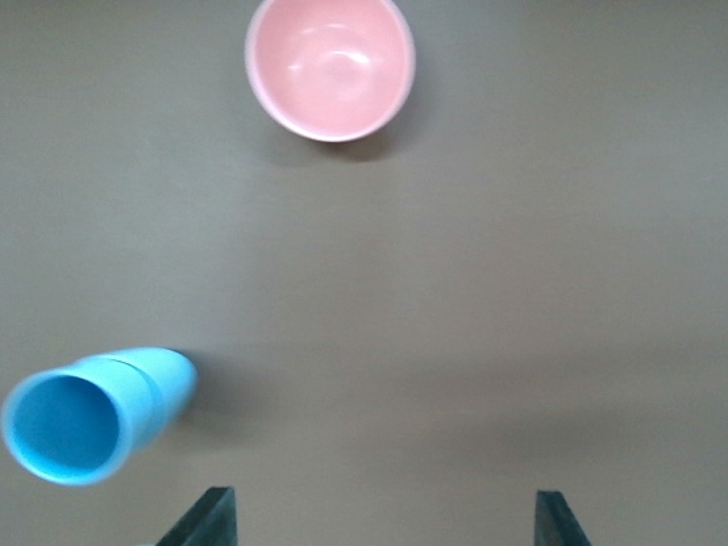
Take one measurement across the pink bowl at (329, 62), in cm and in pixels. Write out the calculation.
Physical size ≈ 14.0 cm
Opposite edges: (248, 71), (414, 71)
Size in pixels = 414 - 248 = 166 px
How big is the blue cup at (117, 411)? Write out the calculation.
Physical size ≈ 14.5 cm
Opposite edges: (8, 446), (194, 387)
Size in pixels = √((194 - 8)² + (446 - 387)²) = 195 px
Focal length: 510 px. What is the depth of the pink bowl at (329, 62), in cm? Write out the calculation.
Distance = focal length × physical size / size in pixels = 510 × 14.0 / 166 = 43.0 cm
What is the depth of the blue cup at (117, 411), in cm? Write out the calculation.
Distance = focal length × physical size / size in pixels = 510 × 14.5 / 195 = 37.9 cm
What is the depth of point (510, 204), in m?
0.498
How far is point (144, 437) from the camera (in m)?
0.370
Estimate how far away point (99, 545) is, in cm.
49.8
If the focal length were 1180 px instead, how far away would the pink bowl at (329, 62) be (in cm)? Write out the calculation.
Distance = focal length × physical size / size in pixels = 1180 × 14.0 / 166 = 99.5 cm
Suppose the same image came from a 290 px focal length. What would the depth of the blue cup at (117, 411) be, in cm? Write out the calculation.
Distance = focal length × physical size / size in pixels = 290 × 14.5 / 195 = 21.6 cm
